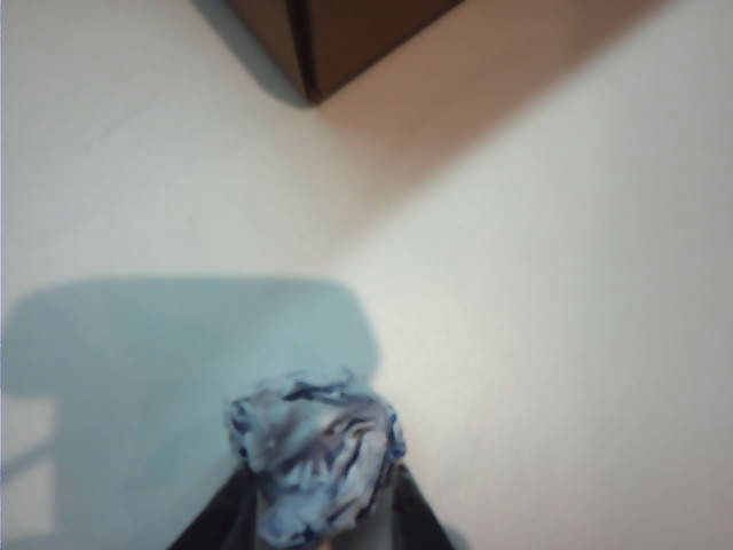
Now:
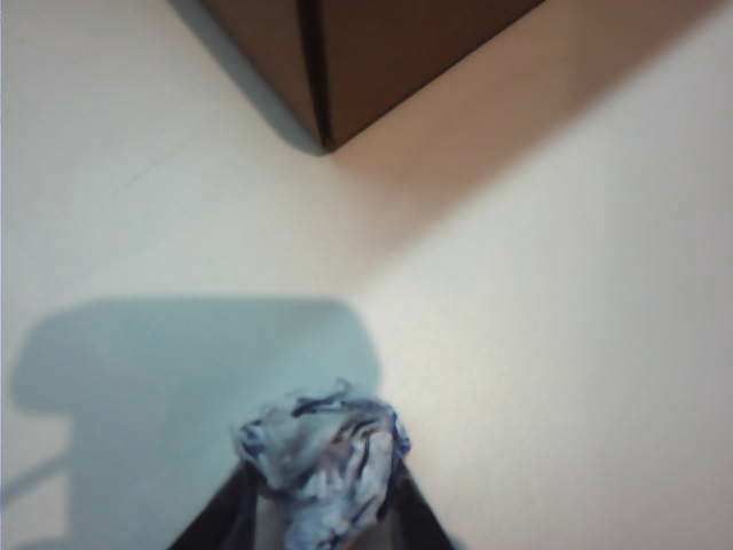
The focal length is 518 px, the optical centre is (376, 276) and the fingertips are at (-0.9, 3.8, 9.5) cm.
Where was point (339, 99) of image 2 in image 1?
[323, 40]
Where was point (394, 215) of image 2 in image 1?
[383, 176]
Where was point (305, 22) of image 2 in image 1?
out of view
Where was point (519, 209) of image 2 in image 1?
[512, 172]
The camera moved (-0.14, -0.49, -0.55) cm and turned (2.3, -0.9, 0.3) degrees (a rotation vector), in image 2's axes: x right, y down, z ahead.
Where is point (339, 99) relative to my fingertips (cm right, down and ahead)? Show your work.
Same point in image 1: (323, 40)
Lens distortion: small
Without the rotation = (323, 40) rotated by (-2.3, 0.9, -0.3) degrees = (331, 65)
Disparity in y = 65 - 99 = -34 px
Pixels from centre = 65 - 276 = -211 px
Depth = (focal length * move down - pixels from centre * move ahead) / disparity = (518 * (-0.49) - (-211) * (-0.55)) / (-34) = (-253.82 - 116.05) / (-34) = -369.87 / (-34) = 10.9 cm
Right of the camera = (x - centre x) * depth / focal length = (339 - 376) * 10.9 / 518 = -0.8 cm
Down from the camera = (y - centre y) * depth / focal length = (99 - 276) * 10.9 / 518 = -3.7 cm
Offset = (right, down, depth) - fingertips = (-0.8, -3.7, 10.9) - (-0.9, 3.8, 9.5) = (0.1, -7.5, 1.4) cm
Between the fingers? no
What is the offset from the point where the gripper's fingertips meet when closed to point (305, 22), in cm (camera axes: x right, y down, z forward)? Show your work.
Same point in image 1: out of view, so can't triangulate
Estimated depth ~ 8.8 cm
Right of the camera = (x - centre x) * depth / focal length = (305 - 376) * 8.8 / 518 = -1.2 cm
Down from the camera = (y - centre y) * depth / focal length = (22 - 276) * 8.8 / 518 = -4.3 cm
Offset = (right, down, depth) - fingertips = (-1.2, -4.3, 8.8) - (-0.9, 3.8, 9.5) = (-0.3, -8.1, -0.7) cm
Between the fingers? no
